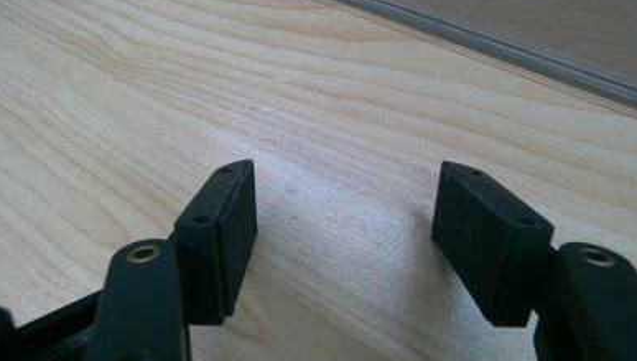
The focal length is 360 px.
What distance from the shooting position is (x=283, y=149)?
0.404 feet

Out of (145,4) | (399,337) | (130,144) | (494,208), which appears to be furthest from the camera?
(145,4)

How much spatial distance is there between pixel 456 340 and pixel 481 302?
1.04 inches

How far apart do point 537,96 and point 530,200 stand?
4.5 centimetres

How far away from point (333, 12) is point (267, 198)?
0.307 feet

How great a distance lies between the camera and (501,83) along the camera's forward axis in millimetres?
137

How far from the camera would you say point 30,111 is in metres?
0.131

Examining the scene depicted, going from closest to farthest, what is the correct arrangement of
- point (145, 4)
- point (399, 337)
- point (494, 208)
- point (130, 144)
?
point (494, 208) → point (399, 337) → point (130, 144) → point (145, 4)

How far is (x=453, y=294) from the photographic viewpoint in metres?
0.100

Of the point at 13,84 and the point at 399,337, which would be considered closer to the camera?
the point at 399,337

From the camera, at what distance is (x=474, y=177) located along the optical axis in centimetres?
8.4

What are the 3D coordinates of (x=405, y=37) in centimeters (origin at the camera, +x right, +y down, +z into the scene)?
(3.7, -6.0, 15.0)

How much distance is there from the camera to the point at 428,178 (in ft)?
0.386

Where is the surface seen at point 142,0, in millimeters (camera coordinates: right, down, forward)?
(-81, -82, 161)

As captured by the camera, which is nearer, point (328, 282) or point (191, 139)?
point (328, 282)

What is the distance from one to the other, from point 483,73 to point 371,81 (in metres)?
0.045

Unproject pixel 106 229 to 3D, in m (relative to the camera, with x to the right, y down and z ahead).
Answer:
(-0.065, 0.015, 0.109)

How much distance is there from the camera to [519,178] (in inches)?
4.63

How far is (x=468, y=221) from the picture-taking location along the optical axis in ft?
0.258

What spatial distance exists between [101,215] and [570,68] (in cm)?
17.9

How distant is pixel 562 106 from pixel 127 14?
0.602 ft

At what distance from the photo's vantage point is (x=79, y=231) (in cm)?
10.9

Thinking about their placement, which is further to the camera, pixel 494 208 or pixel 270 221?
pixel 270 221
